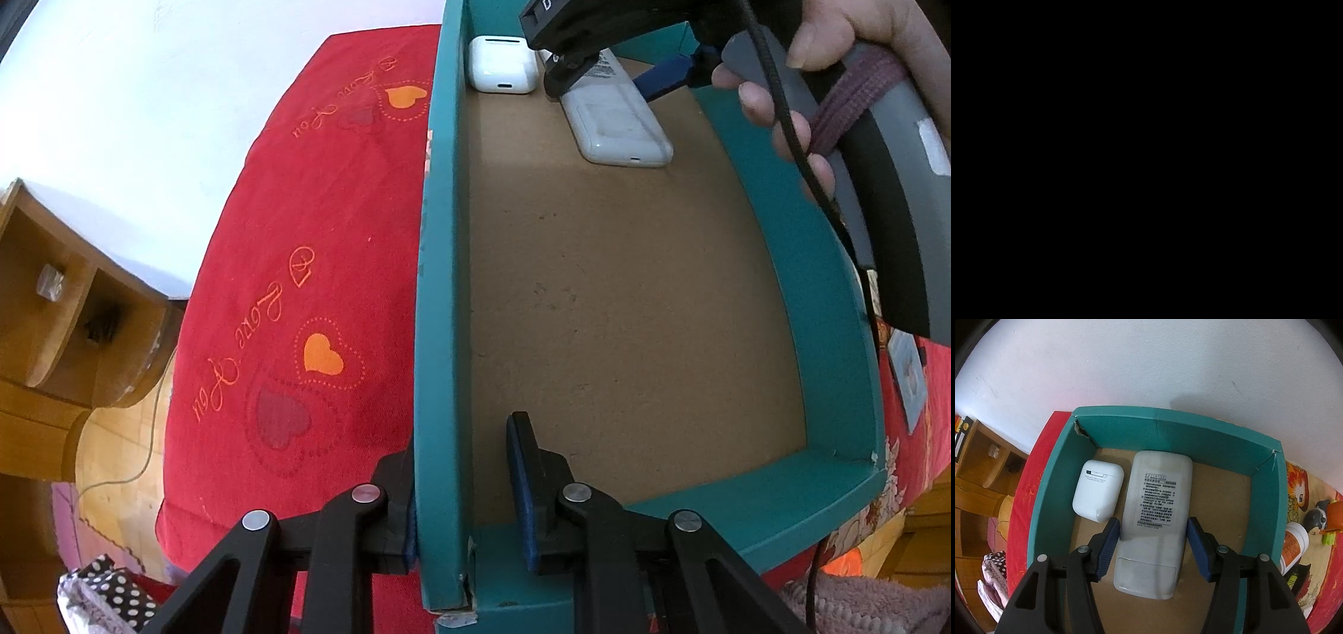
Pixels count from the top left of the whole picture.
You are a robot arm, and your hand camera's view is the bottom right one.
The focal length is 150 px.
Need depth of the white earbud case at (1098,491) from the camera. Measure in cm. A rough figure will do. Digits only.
11
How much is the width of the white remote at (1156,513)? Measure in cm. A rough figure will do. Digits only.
5
